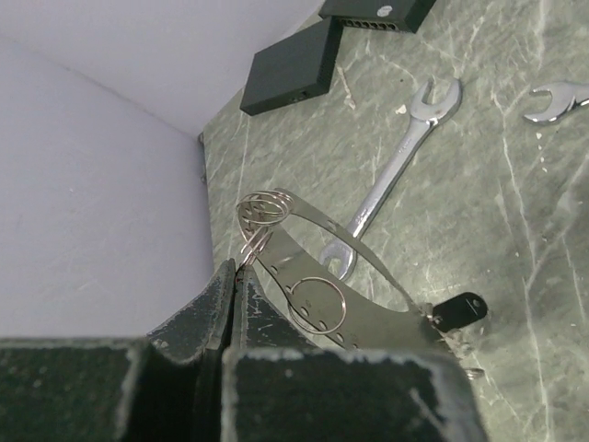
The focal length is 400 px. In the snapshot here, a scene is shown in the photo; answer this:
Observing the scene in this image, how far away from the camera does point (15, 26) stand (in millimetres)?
527

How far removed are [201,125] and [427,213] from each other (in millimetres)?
503

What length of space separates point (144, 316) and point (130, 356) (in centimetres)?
47.8

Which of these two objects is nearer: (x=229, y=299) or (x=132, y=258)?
(x=229, y=299)

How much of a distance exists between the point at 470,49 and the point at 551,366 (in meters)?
0.284

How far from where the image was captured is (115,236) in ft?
1.635

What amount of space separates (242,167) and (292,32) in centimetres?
22.5

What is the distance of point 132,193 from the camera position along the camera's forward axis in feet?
1.844

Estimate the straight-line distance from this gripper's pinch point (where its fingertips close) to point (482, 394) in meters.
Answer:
0.238

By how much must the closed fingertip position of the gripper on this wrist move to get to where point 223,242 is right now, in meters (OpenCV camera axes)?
(-0.084, 0.013, 0.424)

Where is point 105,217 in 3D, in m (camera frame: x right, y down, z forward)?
(-0.250, -0.004, 0.502)

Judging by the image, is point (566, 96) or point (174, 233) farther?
point (174, 233)

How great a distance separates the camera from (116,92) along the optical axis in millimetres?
646

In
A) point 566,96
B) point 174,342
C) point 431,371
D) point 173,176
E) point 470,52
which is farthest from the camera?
point 173,176

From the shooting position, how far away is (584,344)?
267 mm

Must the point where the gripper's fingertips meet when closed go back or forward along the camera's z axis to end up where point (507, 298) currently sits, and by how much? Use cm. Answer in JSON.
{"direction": "forward", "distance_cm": 15.7}

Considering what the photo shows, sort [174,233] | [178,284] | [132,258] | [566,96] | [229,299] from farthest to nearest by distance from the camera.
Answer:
[174,233]
[178,284]
[132,258]
[566,96]
[229,299]

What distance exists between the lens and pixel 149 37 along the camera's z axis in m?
0.583

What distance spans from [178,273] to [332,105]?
0.306m

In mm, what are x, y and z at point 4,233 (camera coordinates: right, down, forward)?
(-308, 13, 391)

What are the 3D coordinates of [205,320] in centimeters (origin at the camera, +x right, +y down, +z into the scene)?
(-2.0, 2.3, 8.9)

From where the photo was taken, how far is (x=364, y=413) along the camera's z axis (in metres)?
0.031

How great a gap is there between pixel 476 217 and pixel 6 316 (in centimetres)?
43.4

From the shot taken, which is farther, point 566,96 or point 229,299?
point 566,96

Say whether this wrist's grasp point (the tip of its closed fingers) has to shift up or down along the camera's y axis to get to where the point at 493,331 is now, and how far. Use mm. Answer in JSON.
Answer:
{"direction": "down", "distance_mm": 63}

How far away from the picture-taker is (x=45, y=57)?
56.9cm

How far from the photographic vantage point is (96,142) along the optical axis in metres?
0.558
